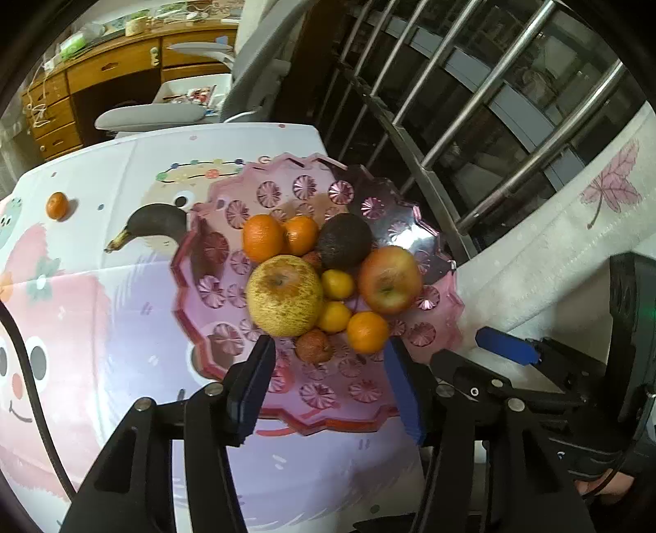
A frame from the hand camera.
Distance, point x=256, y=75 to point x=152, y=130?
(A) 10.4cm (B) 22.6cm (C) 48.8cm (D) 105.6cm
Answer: B
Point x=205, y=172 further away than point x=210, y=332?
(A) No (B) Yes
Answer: B
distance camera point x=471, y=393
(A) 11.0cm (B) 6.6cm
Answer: A
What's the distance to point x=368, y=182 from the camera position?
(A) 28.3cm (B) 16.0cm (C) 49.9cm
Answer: A
